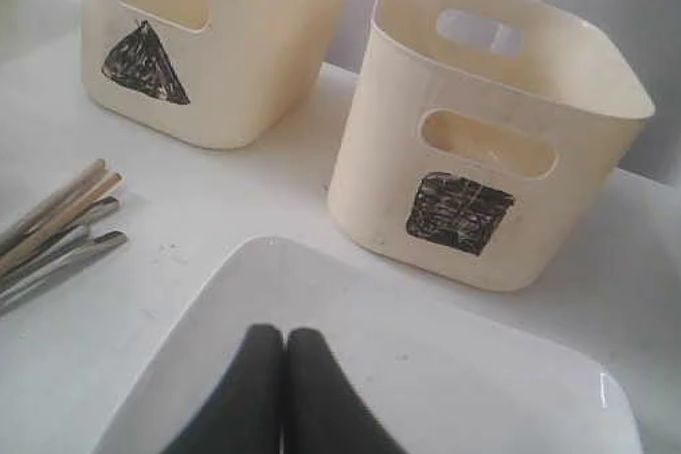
alignment move for the large white plate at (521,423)? Answer in centimeters. -> Right 13.0 centimeters / down 16.7 centimeters.
How far is the dark triangle at (136,65) in front of your fingers, counting only the direction they point? Answer in centimeters. -> Approx. 39.8 centimeters.
Does the dark triangle at (136,65) appear on the left or right relative to the tool tip? -> Left.
How far is the large white plate beyond where the jaws currently end, along the gripper axis? Answer in centimeters. -> Approx. 19.3 centimeters.
